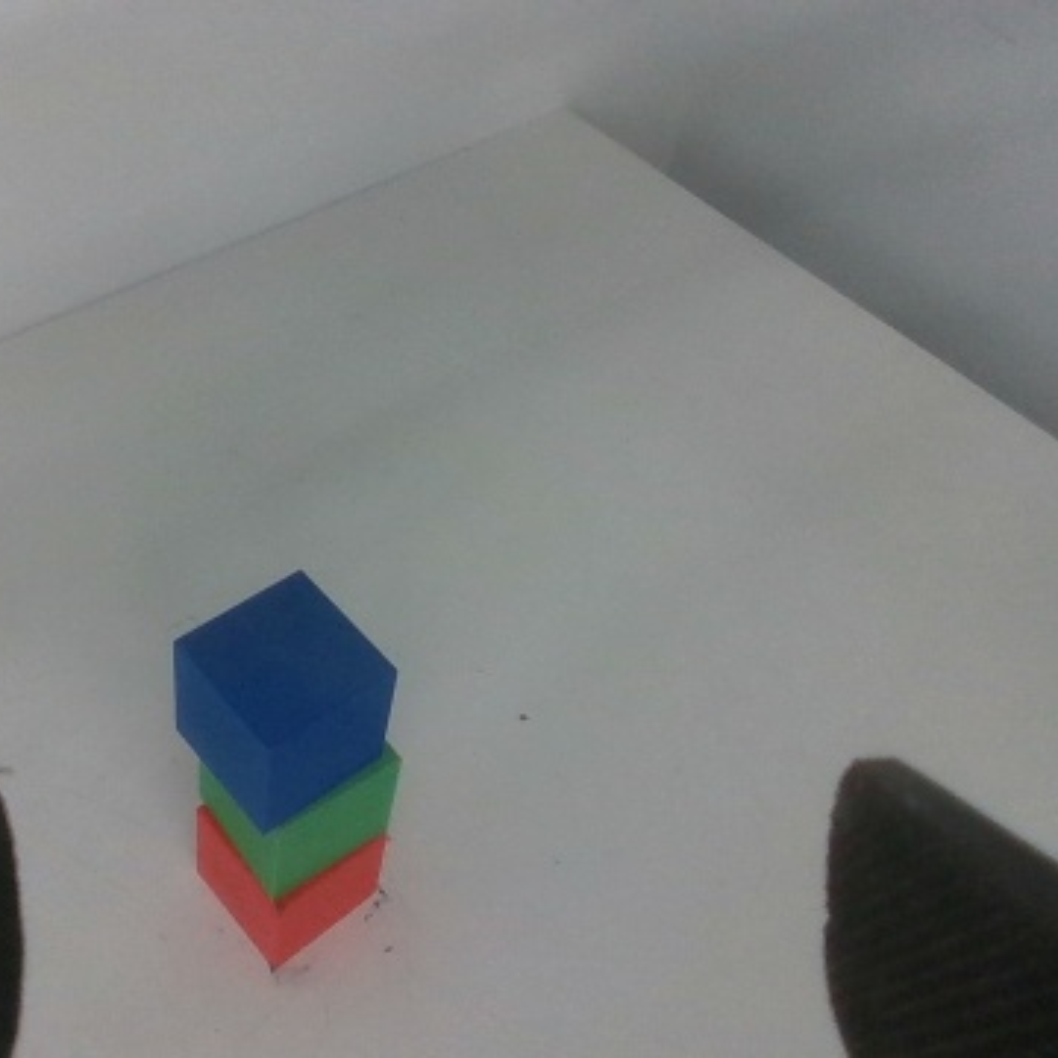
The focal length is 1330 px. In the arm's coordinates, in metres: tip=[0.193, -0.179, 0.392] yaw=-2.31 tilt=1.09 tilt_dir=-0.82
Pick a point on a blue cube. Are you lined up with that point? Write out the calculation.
Blue cube: at (286, 692)
Spot straight below the gripper: below the picture
Offset right in the picture ≈ 0.000 m
Offset up in the picture ≈ 0.173 m
Picture right, in the arm's axes = (cos(yaw), sin(yaw)) = (cos(-2.31), sin(-2.31)) = (-0.674, -0.739)
Picture up, in the arm's axes = (-sin(yaw), cos(yaw)) = (0.739, -0.674)
Move = offset right × picture right + offset up × picture up = 0.000 × (-0.674, -0.739) + 0.173 × (0.739, -0.674) = (0.128, -0.117) m
Goal = tip + move = (0.193, -0.179) + (0.128, -0.117) = (0.321, -0.296) m
Distance to move = √(0.128² + (-0.117)²) = 0.173 m
Lined up (within 0.02 m)? 0.173 ≥ 0.02, so no
